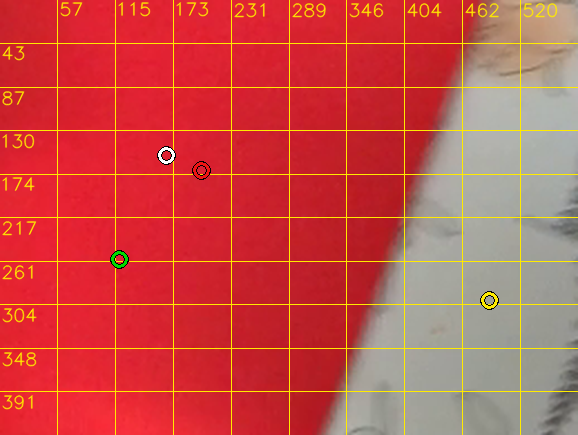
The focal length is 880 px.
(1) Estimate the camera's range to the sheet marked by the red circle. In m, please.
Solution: 0.171 meters
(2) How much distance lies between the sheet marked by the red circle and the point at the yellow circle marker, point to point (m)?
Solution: 0.058 meters
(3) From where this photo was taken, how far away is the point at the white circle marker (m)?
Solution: 0.174 meters
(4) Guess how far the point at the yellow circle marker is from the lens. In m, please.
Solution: 0.157 meters
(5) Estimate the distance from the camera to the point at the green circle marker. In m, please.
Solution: 0.173 meters
